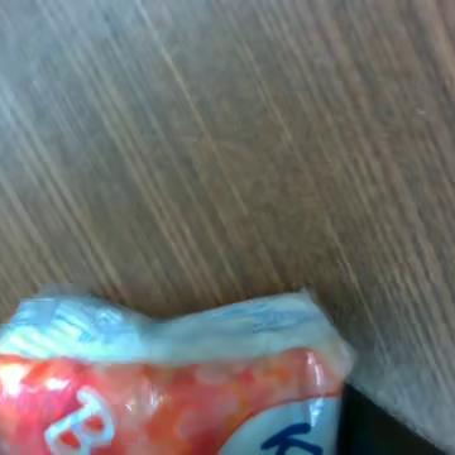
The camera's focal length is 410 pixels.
**Question:** Please report the left/right offset of the bag seen at (x=109, y=381) from the gripper. No need to be exact. Answer in a sentence.
**Answer:** The sideways correction needed to align the end effector with the bag seen at (x=109, y=381) is 1 centimeter left.

